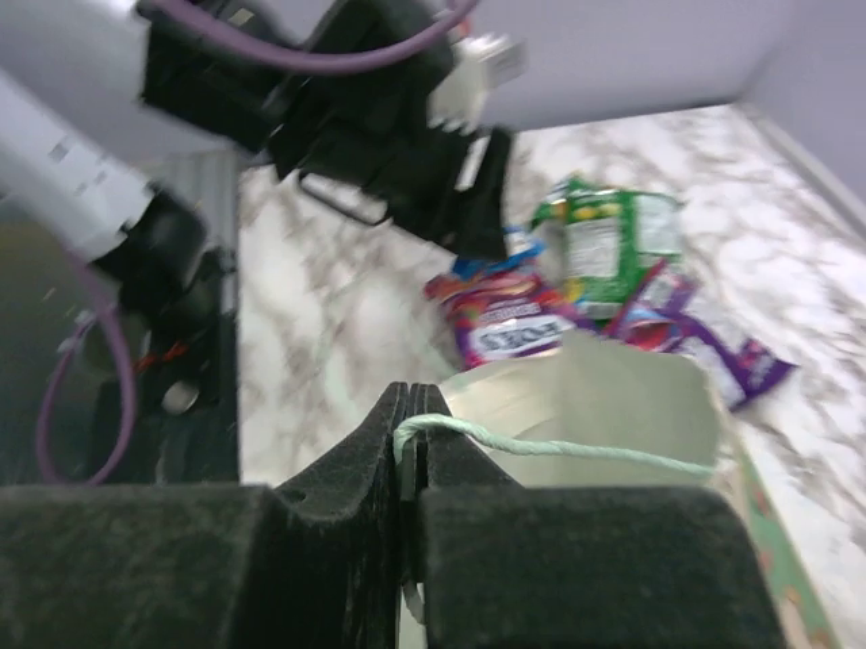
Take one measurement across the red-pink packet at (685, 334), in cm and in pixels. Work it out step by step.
Real size ≈ 14.0 cm
Edges: (634, 294), (761, 393)
Apparent size = sqrt((761 - 634)^2 + (393 - 294)^2) = 161 px
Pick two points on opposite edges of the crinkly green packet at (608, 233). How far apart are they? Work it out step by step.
Real size ≈ 12.7 cm
Edges: (563, 180), (643, 273)
Apparent size = sqrt((643 - 563)^2 + (273 - 180)^2) = 123 px
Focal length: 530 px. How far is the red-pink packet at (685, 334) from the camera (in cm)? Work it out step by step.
Distance from the camera = focal length * real size / apparent size = 530 * 14.0 / 161 = 46.1 cm
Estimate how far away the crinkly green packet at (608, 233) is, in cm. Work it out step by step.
Distance from the camera = focal length * real size / apparent size = 530 * 12.7 / 123 = 54.7 cm
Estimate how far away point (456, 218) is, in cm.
36.5
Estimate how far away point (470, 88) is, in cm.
33.5
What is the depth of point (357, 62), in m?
0.270
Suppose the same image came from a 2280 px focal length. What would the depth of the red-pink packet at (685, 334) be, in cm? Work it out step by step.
Distance from the camera = focal length * real size / apparent size = 2280 * 14.0 / 161 = 198.3 cm
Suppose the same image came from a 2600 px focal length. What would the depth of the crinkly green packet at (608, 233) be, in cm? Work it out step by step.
Distance from the camera = focal length * real size / apparent size = 2600 * 12.7 / 123 = 268.5 cm
